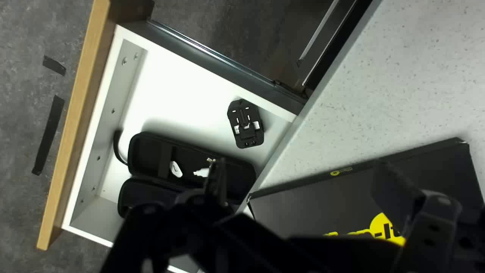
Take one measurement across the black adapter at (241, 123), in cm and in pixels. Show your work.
Real size ≈ 5.3 cm
Edge pixels: (231, 127), (261, 118)
Apparent size = √((261 − 231)² + (127 − 118)²) = 31 px
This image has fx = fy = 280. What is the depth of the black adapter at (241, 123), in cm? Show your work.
Distance = focal length × real size ÷ apparent size = 280 × 5.3 ÷ 31 = 47.9 cm
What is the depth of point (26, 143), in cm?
140.4
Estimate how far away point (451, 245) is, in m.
0.085
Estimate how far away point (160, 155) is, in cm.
51.3
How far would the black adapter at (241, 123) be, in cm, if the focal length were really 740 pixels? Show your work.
Distance = focal length × real size ÷ apparent size = 740 × 5.3 ÷ 31 = 126.5 cm
